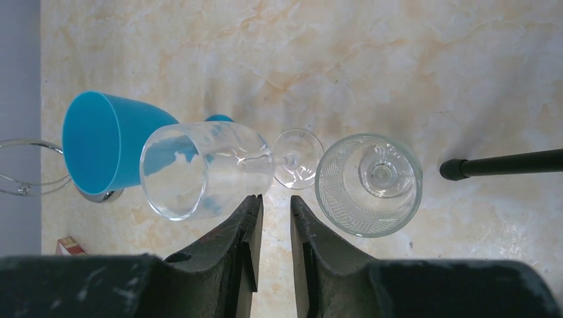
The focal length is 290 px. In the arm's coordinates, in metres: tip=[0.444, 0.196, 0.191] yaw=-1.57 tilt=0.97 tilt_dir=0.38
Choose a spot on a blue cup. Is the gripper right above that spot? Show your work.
Blue cup: pixel (133, 117)
Going straight down, the gripper lands at: (354, 181)
Error right in the picture ~ -0.140 m
Error up in the picture ~ 0.056 m
Picture right, in the arm's axes = (cos(yaw), sin(yaw)) = (cos(-1.57), sin(-1.57)) = (0.001, -1.000)
Picture up, in the arm's axes = (-sin(yaw), cos(yaw)) = (1.000, 0.001)
Move = error right * picture right + error up * picture up = -0.140 * (0.001, -1.000) + 0.056 * (1.000, 0.001) = (0.056, 0.140) m
Goal = tip + move = (0.444, 0.196) + (0.056, 0.140) = (0.500, 0.336) m
Distance to move = sqrt(0.056**2 + 0.140**2) = 0.151 m
Lined up (within 0.02 m)? 0.151 >= 0.02, so no
